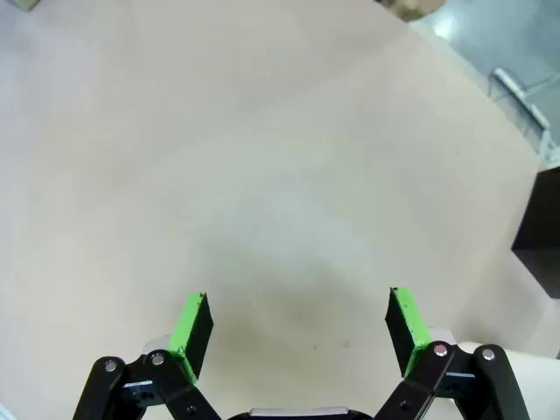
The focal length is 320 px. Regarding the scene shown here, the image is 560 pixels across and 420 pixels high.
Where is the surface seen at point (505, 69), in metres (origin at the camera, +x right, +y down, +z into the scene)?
(1.252, -0.822, 1.314)

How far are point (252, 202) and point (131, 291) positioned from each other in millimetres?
122

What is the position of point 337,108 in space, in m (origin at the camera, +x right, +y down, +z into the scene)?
(0.050, -0.096, 0.267)

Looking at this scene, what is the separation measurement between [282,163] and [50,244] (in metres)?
0.215

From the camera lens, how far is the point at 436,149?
27.6 cm

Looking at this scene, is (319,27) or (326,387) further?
(319,27)

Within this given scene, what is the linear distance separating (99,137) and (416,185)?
284mm

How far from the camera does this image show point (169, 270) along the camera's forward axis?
0.238 metres

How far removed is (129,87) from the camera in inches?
9.73

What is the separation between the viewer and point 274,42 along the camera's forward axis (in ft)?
0.875

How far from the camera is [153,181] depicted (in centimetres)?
24.3

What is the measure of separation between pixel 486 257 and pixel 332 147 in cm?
19.2

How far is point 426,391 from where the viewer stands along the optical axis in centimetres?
7.1

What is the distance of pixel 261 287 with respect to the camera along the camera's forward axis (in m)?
0.246

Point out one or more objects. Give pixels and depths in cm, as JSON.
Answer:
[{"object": "black box", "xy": [538, 227], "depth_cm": 25.2}]

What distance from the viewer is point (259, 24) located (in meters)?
0.267

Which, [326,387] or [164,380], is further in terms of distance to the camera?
[326,387]

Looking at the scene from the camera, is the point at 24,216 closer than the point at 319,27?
Yes
